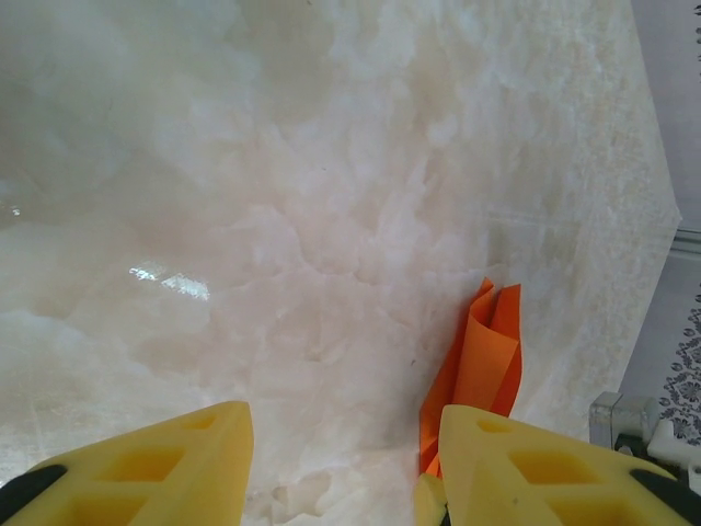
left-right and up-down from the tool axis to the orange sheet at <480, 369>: right 8 cm / down 10 cm
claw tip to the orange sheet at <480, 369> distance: 19 cm
